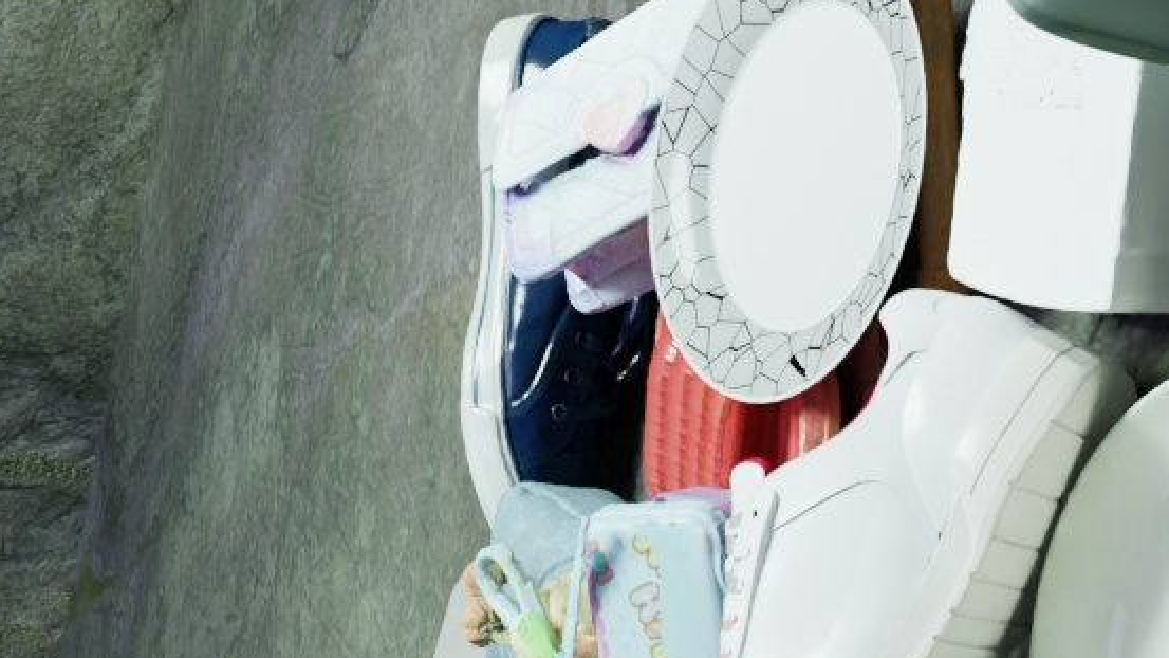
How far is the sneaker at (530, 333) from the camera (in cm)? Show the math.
Edges: (575, 18), (546, 483)
Real span across the line of sight ≈ 24.3 cm
Apparent span = √((575 - 546)² + (483 - 18)²) = 466 px
Focal length ≈ 1940 px
Distance from the camera = focal length · real span / apparent span = 1940 · 24.3 / 466 = 101.2 cm
